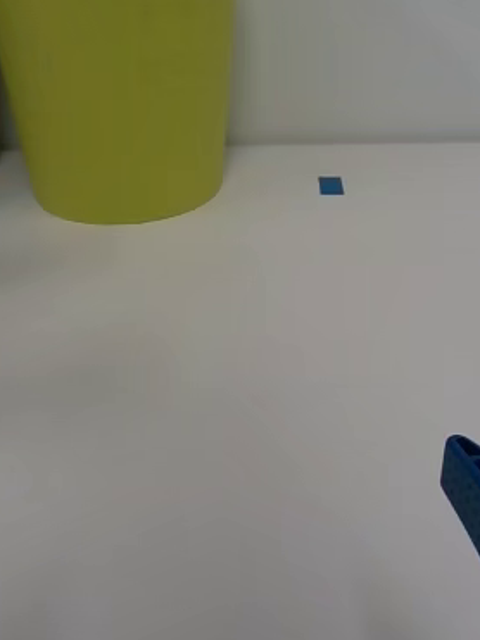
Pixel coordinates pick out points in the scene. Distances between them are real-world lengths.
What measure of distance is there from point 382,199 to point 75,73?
0.842 feet

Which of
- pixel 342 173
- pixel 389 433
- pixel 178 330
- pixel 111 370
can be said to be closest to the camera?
pixel 389 433

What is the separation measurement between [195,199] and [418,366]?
0.237 meters

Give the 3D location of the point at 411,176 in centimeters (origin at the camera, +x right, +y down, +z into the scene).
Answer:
(14.6, -12.3, 57.9)

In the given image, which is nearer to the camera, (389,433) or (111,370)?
(389,433)

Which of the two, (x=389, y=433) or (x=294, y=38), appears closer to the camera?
(x=389, y=433)

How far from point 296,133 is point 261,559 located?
474 millimetres

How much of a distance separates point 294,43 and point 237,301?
305mm

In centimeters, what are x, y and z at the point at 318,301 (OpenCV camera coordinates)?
(4.7, -1.2, 41.6)

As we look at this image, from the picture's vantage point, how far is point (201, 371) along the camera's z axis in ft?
1.173

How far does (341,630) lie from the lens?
242 millimetres

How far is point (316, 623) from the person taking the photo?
0.799 ft

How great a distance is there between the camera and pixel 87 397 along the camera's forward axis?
340 mm

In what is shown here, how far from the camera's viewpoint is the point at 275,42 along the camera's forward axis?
599mm

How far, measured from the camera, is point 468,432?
32.2cm

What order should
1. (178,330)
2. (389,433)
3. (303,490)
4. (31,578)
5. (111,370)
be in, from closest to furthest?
(31,578), (303,490), (389,433), (111,370), (178,330)

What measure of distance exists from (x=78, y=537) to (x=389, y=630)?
120 mm

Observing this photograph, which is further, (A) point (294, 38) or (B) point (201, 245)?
(A) point (294, 38)

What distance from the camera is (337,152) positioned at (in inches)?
24.78

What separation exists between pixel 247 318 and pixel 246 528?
15.0cm

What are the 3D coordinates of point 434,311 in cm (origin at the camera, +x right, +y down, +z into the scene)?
(11.3, -0.6, 40.6)

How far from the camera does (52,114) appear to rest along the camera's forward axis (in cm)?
45.7

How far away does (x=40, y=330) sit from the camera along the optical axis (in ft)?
1.275
